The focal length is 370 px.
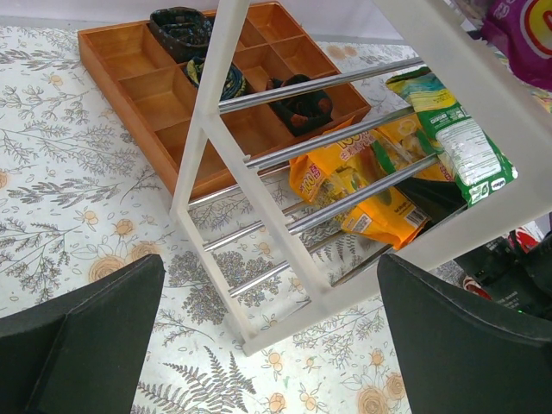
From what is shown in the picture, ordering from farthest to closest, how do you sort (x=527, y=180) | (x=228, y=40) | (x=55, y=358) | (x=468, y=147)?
(x=468, y=147) → (x=228, y=40) → (x=527, y=180) → (x=55, y=358)

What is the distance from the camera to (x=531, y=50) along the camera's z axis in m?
0.12

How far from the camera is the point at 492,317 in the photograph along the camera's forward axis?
0.260ft

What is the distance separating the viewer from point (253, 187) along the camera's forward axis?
26.7 cm

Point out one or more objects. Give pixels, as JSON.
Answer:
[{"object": "brown compartmented tray", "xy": [134, 69]}]

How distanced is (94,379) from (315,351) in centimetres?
36.5

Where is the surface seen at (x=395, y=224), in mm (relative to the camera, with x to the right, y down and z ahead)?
(139, 21, 430)

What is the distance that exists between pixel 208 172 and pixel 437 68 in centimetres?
37.6

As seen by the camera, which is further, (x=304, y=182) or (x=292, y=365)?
(x=304, y=182)

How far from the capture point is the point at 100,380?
94 mm

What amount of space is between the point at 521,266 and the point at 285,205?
0.28 metres

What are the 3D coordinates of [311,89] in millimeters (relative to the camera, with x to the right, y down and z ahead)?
(34, -112, 353)

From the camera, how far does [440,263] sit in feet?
0.52

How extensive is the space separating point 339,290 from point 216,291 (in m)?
0.22

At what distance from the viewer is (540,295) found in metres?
0.36

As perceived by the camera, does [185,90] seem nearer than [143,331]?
No

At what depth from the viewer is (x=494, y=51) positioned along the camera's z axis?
0.13 meters

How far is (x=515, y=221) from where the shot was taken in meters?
0.13
